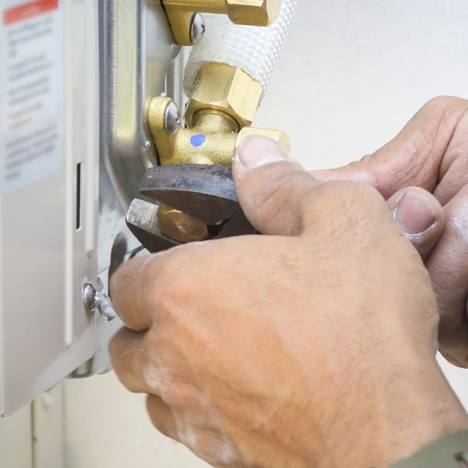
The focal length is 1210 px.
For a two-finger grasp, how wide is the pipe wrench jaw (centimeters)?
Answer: 3.3
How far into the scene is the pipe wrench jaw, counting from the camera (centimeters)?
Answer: 51.9
